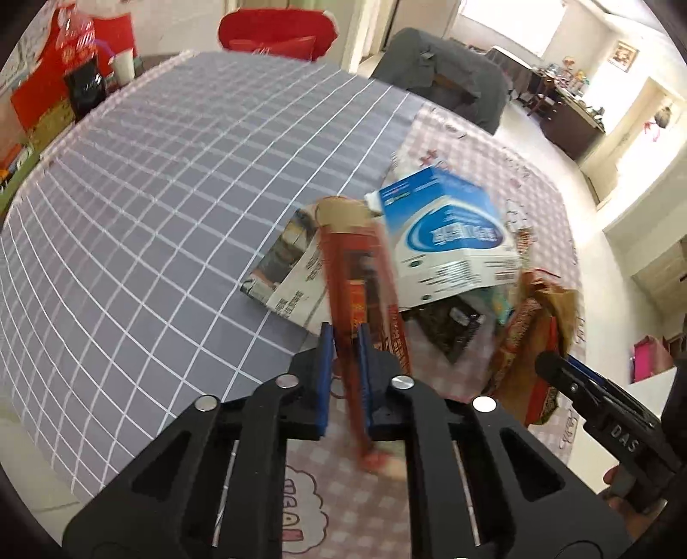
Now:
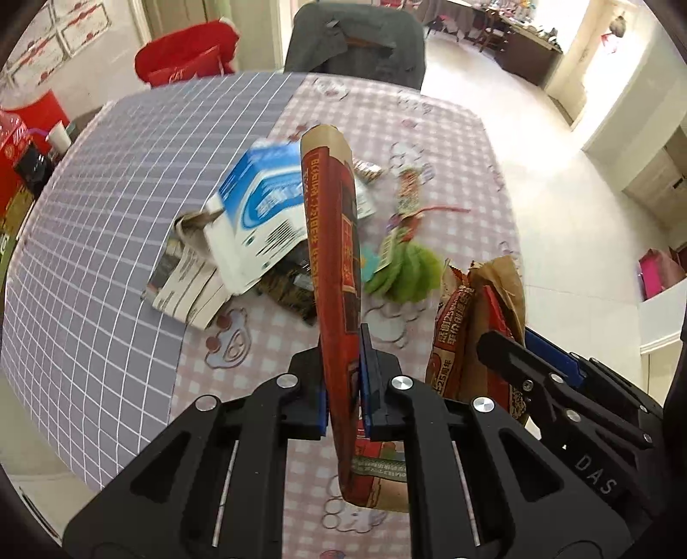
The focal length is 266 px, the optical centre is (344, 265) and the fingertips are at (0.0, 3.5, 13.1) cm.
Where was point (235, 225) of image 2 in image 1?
[396, 238]
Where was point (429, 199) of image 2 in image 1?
[535, 260]
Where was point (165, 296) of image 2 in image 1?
[288, 296]
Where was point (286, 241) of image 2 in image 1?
[460, 281]
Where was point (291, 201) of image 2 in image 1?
[474, 243]
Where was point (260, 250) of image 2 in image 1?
[426, 278]
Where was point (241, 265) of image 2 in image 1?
[397, 285]
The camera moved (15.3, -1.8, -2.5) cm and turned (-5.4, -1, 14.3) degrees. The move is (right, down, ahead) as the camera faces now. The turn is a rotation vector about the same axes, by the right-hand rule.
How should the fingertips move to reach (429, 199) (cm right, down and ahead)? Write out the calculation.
Match in image 1: (535, 260)
Lens distortion: too large to triangulate
Depth by eye ≈ 32.4 cm
Right of the camera ≈ 10.9 cm
Down from the camera ≈ -8.5 cm
Offset = (right, down, depth) − fingertips = (10.9, -8.5, 32.4) − (0.0, 3.5, 13.1) = (10.9, -12.0, 19.3) cm
Would closing now pinch that exact spot? no
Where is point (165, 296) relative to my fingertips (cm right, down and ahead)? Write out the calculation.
Match in image 1: (288, 296)
Lens distortion: too large to triangulate
Depth by eye ≈ 23.1 cm
Right of the camera ≈ -18.9 cm
Down from the camera ≈ 3.3 cm
Offset = (right, down, depth) − fingertips = (-18.9, 3.3, 23.1) − (0.0, 3.5, 13.1) = (-18.9, -0.2, 10.0) cm
Would closing now pinch that exact spot? no
